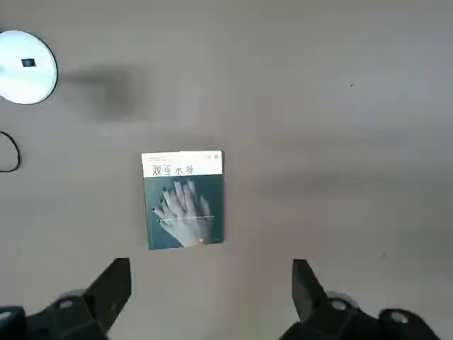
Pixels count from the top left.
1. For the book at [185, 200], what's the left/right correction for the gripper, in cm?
9.0 centimetres left.
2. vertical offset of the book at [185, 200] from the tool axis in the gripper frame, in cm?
6.0 centimetres down.
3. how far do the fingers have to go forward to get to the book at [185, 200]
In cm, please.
42.6 centimetres.
